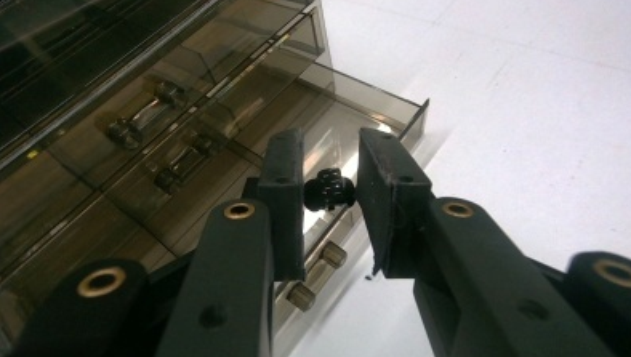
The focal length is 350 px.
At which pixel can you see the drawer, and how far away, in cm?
(349, 119), 23.6 cm

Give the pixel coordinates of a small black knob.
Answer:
(330,188)

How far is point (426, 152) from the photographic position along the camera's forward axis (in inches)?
8.41

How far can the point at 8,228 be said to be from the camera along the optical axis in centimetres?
13.0

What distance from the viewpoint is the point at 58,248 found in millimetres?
145

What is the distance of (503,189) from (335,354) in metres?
0.125

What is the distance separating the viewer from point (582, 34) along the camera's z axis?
0.248 metres

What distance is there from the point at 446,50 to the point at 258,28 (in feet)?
0.506

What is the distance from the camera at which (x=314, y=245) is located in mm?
162

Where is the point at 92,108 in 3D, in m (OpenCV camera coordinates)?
(-0.085, -0.027, 0.131)

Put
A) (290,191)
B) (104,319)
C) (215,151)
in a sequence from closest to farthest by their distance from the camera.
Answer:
(104,319)
(290,191)
(215,151)

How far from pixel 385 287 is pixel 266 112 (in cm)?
14.4

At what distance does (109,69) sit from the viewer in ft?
0.448

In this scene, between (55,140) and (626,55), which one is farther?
(626,55)

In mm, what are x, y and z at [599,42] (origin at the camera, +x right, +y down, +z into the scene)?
(197, -94, 241)

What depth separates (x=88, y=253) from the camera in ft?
0.516

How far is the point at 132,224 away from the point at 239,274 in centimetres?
13.3

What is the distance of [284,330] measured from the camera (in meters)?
0.169

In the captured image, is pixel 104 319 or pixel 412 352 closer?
pixel 104 319
